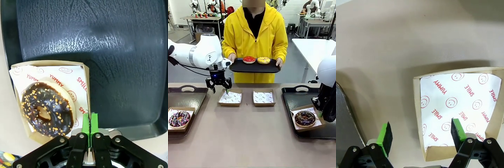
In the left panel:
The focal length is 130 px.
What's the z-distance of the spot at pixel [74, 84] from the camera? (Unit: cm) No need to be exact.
Approximately 16 cm.
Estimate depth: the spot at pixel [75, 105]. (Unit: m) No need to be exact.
Approximately 0.17 m.
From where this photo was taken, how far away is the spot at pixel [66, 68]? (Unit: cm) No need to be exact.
Approximately 16 cm.
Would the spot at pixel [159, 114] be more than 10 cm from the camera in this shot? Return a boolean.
True
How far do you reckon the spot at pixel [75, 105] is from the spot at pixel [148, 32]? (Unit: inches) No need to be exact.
Approximately 6 in.
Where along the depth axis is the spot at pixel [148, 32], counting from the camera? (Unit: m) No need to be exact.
Approximately 0.17 m.
